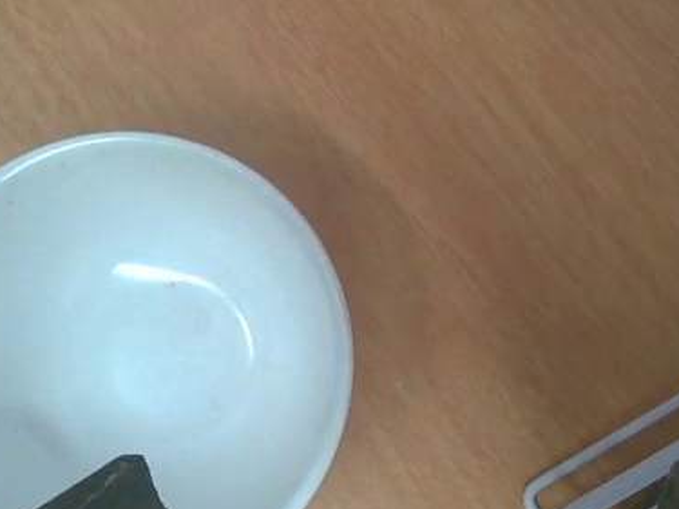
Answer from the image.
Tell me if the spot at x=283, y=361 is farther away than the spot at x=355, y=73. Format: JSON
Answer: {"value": false}
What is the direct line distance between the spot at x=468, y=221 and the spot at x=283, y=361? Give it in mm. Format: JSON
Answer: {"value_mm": 76}
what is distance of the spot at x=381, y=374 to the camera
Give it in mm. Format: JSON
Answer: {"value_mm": 229}
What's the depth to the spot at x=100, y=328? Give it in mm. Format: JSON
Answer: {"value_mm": 222}
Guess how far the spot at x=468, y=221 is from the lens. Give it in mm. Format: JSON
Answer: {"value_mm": 233}
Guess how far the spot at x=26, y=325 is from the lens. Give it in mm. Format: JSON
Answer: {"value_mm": 218}
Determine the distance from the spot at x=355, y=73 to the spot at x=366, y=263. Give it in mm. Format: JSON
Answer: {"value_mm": 65}
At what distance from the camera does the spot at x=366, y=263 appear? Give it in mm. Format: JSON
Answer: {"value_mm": 234}
